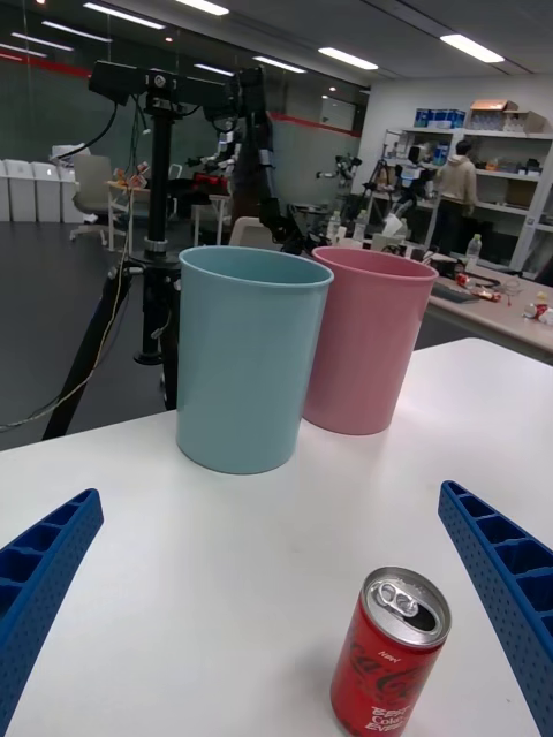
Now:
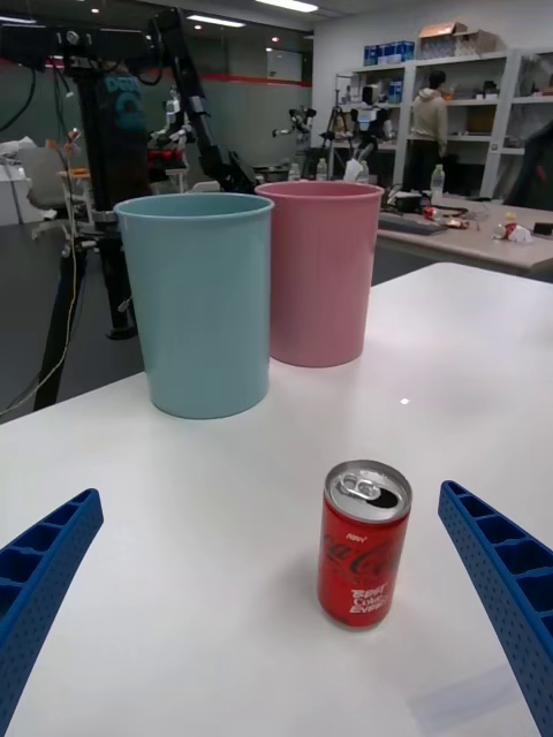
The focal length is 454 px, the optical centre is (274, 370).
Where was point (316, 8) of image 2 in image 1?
[376, 67]
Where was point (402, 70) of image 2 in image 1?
[450, 136]
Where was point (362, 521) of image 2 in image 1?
[397, 641]
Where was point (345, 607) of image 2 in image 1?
[361, 721]
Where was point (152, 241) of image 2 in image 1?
[213, 298]
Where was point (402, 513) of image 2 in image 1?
[438, 641]
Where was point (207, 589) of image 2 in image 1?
[218, 669]
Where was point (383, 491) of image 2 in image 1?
[420, 608]
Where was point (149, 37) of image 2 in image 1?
[230, 89]
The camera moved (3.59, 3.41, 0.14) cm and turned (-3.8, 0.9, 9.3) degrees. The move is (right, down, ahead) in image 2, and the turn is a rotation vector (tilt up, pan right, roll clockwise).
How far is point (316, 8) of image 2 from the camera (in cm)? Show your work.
Same point in image 1: (376, 67)
Lens distortion: small
Corrected for the turn = (376, 67) rotated by (3.8, -0.9, -9.3) degrees = (318, 10)
Shift in x = 318 - 316 = 2 px, too small to triangulate
Depth by eye ≈ 663.3 cm
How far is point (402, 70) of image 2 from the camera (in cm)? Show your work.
Same point in image 1: (450, 136)
Lens distortion: small
Corrected for the turn = (450, 136) rotated by (3.8, -0.9, -9.3) degrees = (405, 72)
Shift in x = 405 - 402 = 3 px, too small to triangulate
Depth by eye ≈ 656.8 cm
